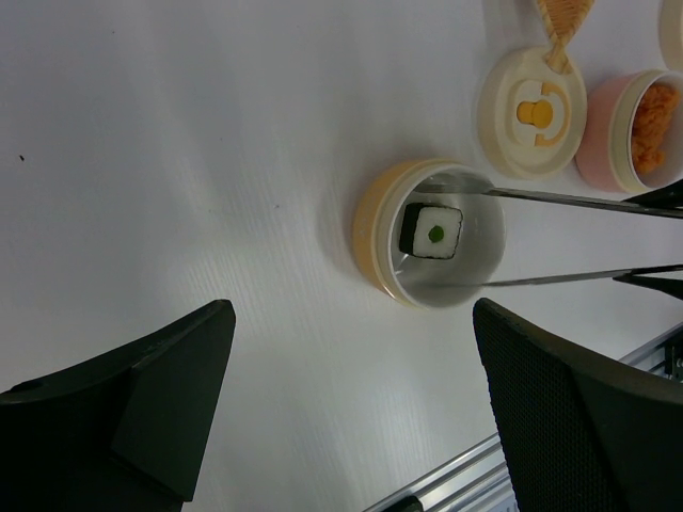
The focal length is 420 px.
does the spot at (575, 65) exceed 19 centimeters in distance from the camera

yep

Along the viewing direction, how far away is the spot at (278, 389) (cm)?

32.8 centimeters

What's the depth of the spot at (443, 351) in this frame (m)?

0.396 meters

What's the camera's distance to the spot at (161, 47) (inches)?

9.9 inches

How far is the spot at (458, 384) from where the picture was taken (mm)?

413 millimeters

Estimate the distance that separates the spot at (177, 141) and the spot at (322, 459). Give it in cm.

28.1 centimeters

